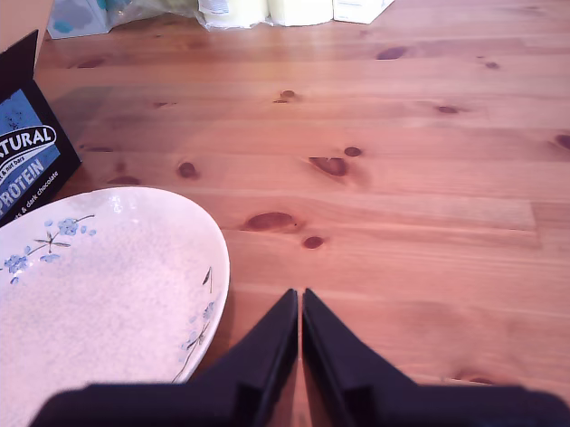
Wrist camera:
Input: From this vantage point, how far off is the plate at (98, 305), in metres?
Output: 0.265m
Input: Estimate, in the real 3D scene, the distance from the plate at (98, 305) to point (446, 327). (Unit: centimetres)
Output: 21.4cm
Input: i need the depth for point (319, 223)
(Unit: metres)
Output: 0.303m
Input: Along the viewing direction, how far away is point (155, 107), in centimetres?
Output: 46.9cm
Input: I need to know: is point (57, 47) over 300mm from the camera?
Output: yes
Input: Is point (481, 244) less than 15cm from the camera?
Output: no
